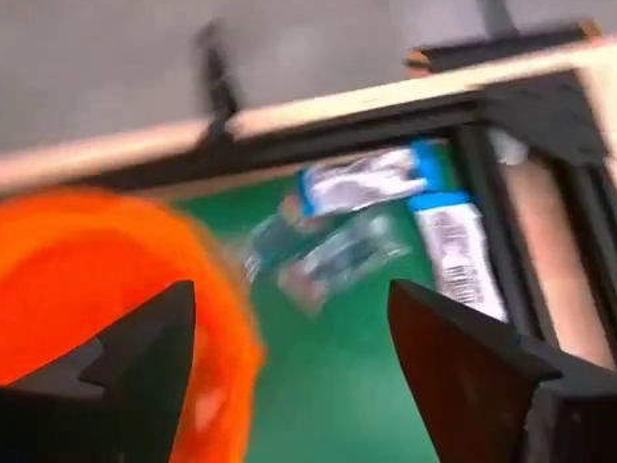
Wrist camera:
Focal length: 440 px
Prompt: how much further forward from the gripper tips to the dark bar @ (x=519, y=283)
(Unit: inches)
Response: 4.7 inches

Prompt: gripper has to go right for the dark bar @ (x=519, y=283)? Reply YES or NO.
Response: YES

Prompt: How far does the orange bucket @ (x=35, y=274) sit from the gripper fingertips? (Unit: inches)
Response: 5.2 inches

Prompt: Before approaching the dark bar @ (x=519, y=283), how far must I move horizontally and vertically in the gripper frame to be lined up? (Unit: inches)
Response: right 5.3 inches, down 2.4 inches

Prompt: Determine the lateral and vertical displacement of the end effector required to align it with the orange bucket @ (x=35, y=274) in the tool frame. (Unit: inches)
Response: left 4.2 inches, down 1.2 inches

